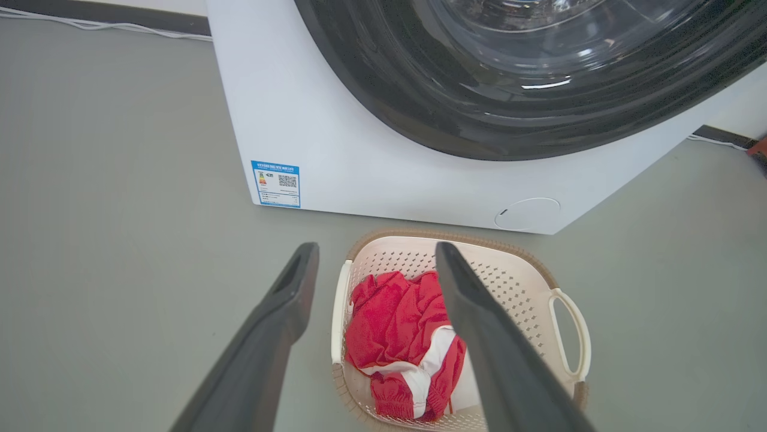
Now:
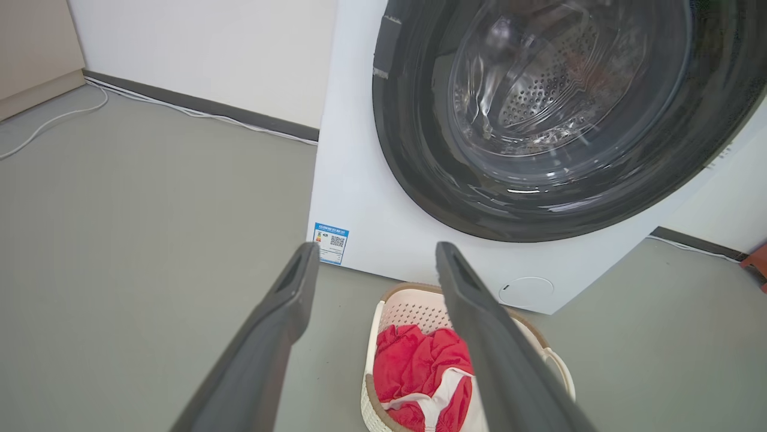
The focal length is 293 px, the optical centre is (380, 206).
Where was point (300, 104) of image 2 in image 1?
out of view
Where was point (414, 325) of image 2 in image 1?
[397, 272]
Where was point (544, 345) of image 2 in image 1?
[552, 286]
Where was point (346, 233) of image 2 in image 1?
[296, 169]
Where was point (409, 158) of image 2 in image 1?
[358, 47]
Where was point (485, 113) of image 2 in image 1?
out of view
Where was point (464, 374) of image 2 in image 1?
[457, 332]
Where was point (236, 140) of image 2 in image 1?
[148, 55]
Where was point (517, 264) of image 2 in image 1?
[519, 185]
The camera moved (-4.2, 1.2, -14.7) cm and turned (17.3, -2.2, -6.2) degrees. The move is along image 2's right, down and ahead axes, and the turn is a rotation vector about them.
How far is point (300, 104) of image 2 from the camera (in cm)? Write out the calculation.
In image 1: out of view, so can't triangulate
Depth by eye ≈ 104.3 cm
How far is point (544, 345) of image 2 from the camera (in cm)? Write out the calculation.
In image 1: (552, 286)
Lens distortion: small
With the camera's turn undone = (552, 286) rotated by (-17.3, 2.2, 6.2) degrees = (580, 421)
Shift in y = 421 − 345 = 76 px
Pixels from centre = 421 − 206 = 215 px
Depth = (focal length × move down − pixels from centre × move ahead) ÷ shift = (293 × 1.2 − 215 × (-14.7)) ÷ 76 = (351.6 − (-3160.5)) ÷ 76 = 3512.1 ÷ 76 = 46.2 cm
